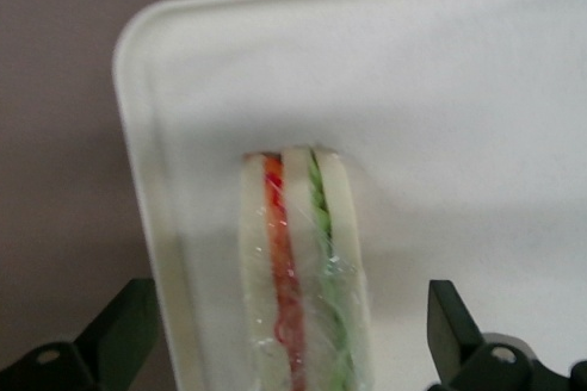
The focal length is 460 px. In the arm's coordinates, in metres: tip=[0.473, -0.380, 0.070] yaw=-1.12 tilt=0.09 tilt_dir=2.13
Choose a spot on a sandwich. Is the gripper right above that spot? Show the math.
Sandwich: pixel (303, 287)
Where the gripper would land: (305, 256)
Error right in the image ≈ 0.000 m
Error up in the image ≈ -0.012 m
Image right, in the arm's axes = (cos(yaw), sin(yaw)) = (cos(-1.12), sin(-1.12)) = (0.436, -0.900)
Image up, in the arm's axes = (-sin(yaw), cos(yaw)) = (0.900, 0.436)
Move = error right × image right + error up × image up = 0.000 × (0.436, -0.900) + (-0.012) × (0.900, 0.436) = (-0.011, -0.005) m
Target = tip + move = (0.473, -0.380) + (-0.011, -0.005) = (0.462, -0.385) m
Length of the move = √((-0.011)² + (-0.005)²) = 0.012 m
Lined up (within 0.02 m)? 0.012 < 0.02, so yes
